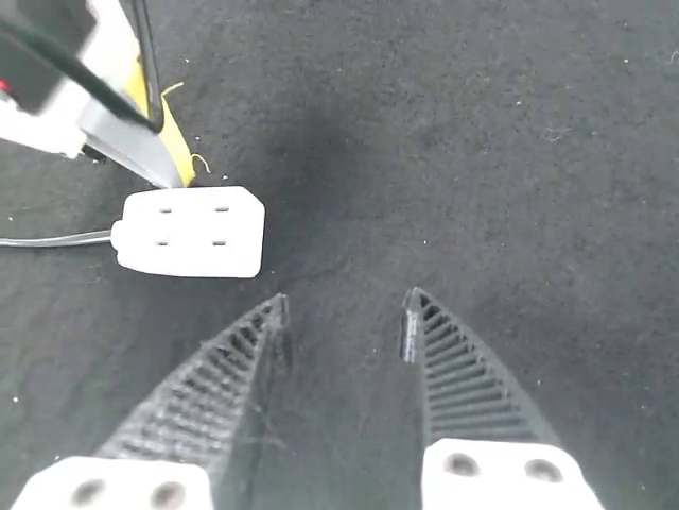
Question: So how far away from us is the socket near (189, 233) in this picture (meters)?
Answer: It's roughly 0.162 m from the lens.

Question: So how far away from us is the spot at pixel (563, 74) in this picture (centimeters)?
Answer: The spot at pixel (563, 74) sits about 19.3 cm away.

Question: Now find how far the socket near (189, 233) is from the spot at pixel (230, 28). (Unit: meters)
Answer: I'd say 0.110 m.

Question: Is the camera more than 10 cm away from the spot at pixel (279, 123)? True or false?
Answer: True

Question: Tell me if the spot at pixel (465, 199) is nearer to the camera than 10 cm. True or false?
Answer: False

